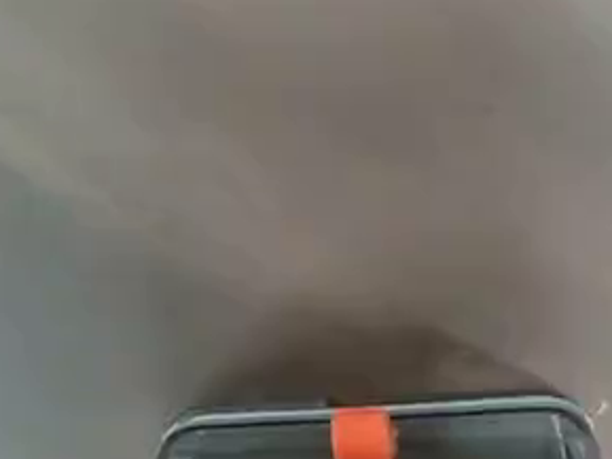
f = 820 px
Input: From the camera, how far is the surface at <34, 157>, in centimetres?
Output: approximately 21.6 cm
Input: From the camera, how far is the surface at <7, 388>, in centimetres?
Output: approximately 25.6 cm
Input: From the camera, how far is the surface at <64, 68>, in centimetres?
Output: approximately 20.3 cm
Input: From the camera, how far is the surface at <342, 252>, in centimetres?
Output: approximately 21.9 cm
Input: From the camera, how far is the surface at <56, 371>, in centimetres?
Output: approximately 25.1 cm
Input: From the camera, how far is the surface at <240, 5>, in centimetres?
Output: approximately 19.0 cm
